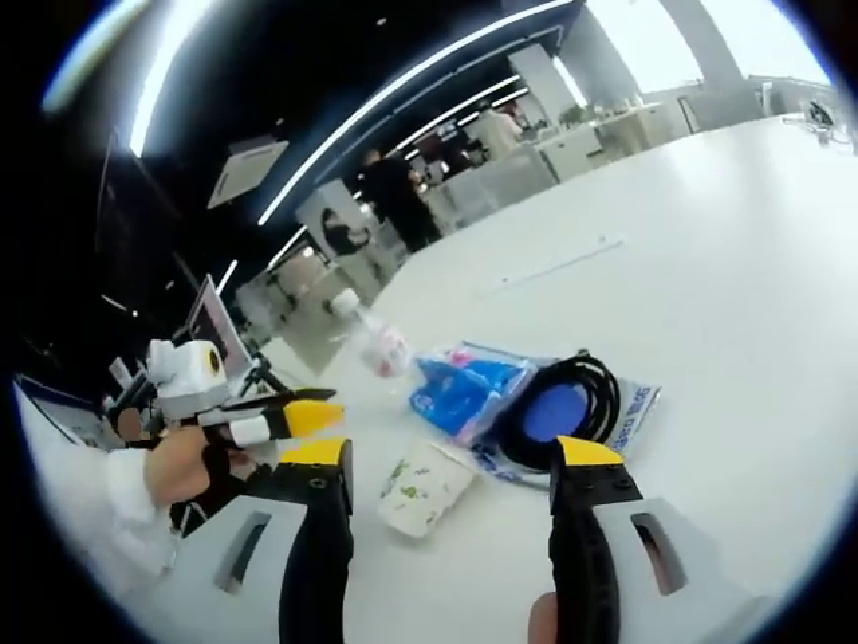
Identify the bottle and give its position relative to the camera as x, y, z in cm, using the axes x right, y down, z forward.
(-7.3, 4.2, 32.5)
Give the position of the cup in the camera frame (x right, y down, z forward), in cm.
(-1.5, 13.4, 19.6)
